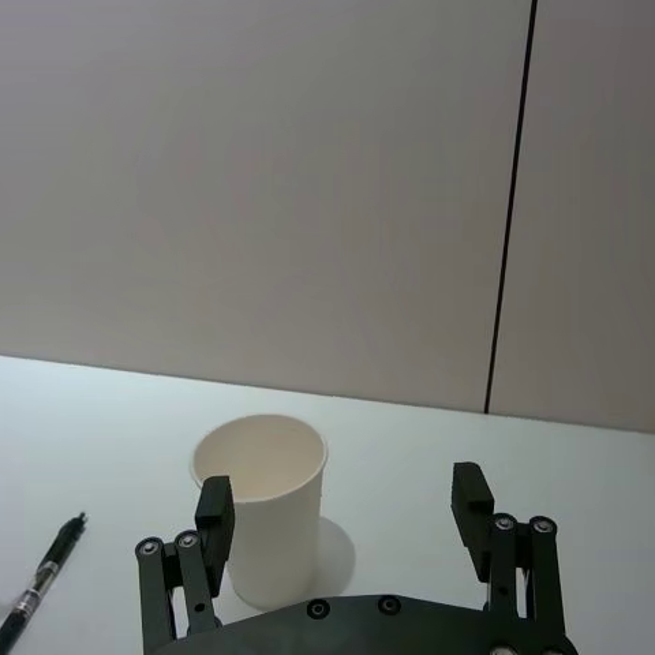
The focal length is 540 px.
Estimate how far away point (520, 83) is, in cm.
41.6
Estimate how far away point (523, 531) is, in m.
0.136
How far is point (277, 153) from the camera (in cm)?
49.5
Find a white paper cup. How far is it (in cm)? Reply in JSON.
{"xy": [273, 456], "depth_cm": 39.3}
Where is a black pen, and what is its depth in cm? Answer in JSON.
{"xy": [19, 617], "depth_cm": 37.0}
